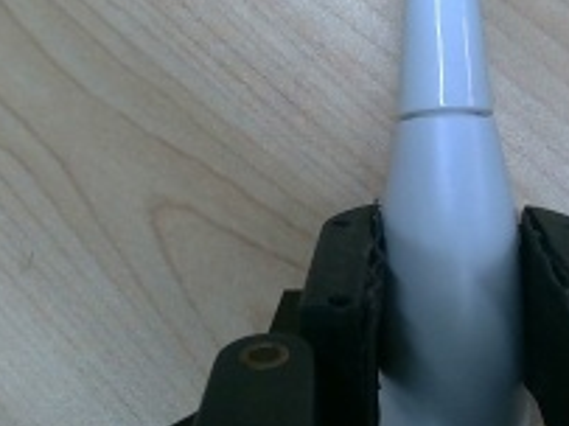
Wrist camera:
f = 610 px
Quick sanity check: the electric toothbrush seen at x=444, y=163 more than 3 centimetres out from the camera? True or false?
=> true
